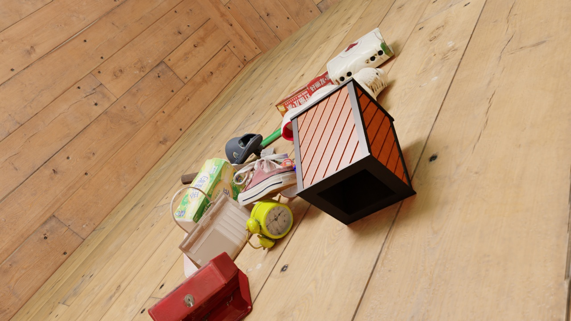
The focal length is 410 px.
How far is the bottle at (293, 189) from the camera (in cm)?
101.6
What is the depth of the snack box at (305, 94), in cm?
141.2
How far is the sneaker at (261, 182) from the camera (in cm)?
90.3
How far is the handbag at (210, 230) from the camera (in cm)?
94.1
